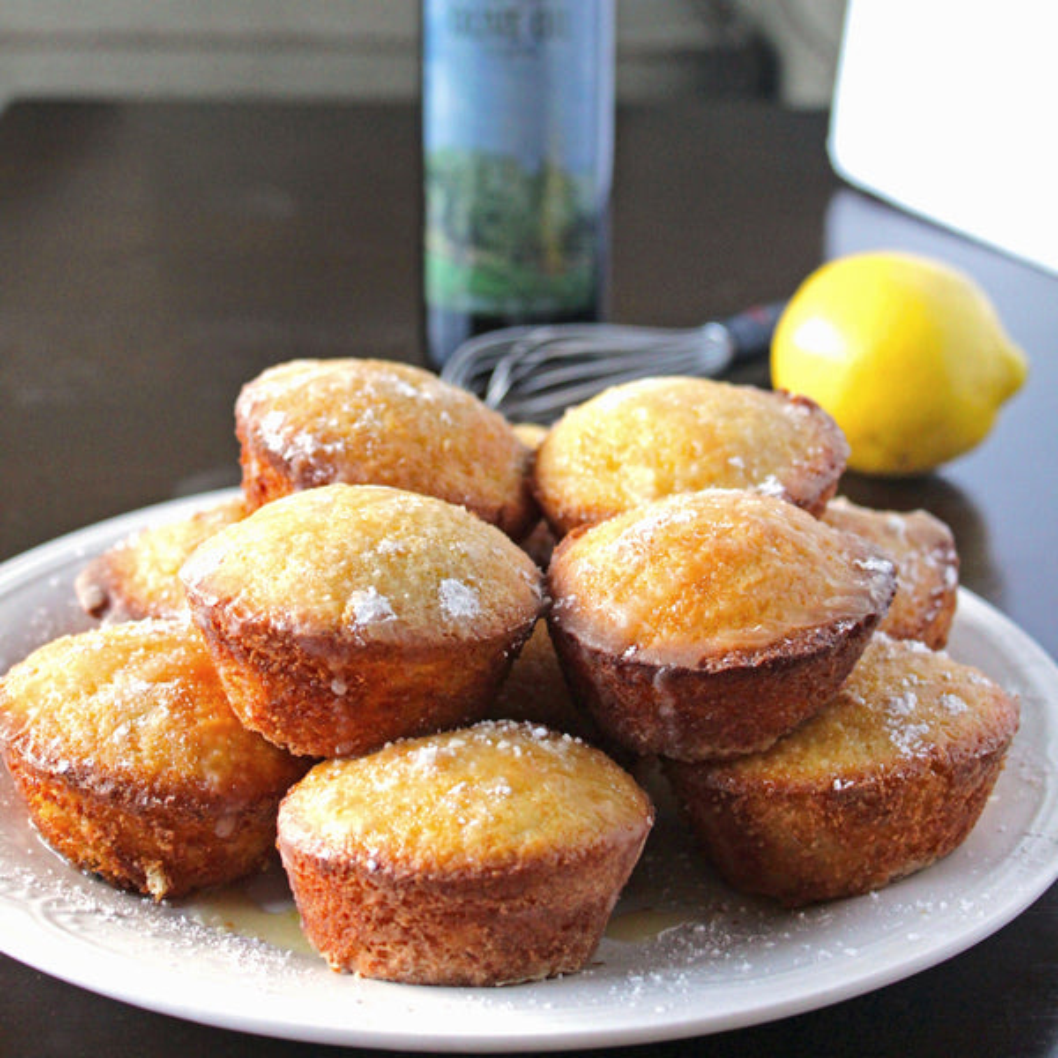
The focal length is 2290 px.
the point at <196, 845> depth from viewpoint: 46.7 cm.
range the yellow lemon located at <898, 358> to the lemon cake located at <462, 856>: 28.0 cm.
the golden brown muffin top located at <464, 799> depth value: 44.5 cm.
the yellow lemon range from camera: 66.6 cm.
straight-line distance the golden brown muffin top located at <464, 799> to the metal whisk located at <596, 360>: 32.8 cm.
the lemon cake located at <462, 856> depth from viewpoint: 43.9 cm.
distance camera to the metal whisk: 75.3 cm.
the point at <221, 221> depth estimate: 90.0 cm.
